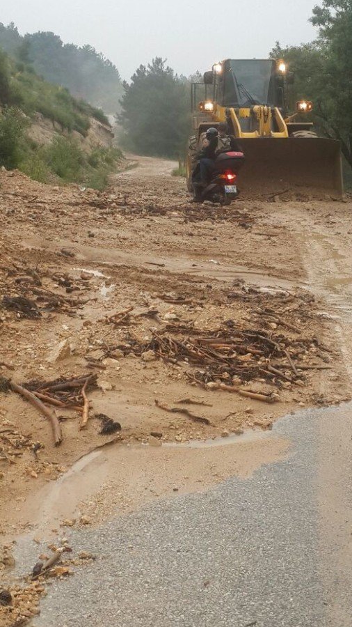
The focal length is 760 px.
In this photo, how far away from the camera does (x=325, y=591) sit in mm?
2825

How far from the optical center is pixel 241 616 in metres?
2.68

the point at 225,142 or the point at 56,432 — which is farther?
the point at 225,142

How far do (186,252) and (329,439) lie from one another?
18.4 feet

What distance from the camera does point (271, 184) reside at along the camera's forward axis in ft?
54.7

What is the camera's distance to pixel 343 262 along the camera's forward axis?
31.0 ft

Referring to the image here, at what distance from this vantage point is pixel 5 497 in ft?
11.8

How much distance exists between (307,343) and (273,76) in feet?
47.2

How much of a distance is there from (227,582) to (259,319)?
3.83 m

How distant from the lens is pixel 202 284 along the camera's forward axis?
26.1 ft

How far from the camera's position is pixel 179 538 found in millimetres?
3219

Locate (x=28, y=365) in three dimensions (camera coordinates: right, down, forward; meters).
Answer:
(-1.04, 0.37, 5.35)

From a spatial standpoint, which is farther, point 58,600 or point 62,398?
point 62,398

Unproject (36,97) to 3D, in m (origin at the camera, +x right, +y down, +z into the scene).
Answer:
(-6.23, -9.62, 33.76)

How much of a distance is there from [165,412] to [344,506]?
4.89 ft

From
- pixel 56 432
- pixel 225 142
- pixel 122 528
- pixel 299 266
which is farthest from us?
pixel 225 142

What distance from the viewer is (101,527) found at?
10.9 feet

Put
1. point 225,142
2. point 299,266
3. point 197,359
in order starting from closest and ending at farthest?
point 197,359
point 299,266
point 225,142

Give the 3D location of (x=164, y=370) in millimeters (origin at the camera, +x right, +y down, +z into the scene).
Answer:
(-81, 407, 5374)

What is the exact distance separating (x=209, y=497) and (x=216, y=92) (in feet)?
55.4

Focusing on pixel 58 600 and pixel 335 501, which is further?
pixel 335 501

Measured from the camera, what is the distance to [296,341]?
19.8 feet

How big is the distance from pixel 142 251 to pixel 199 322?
328 centimetres
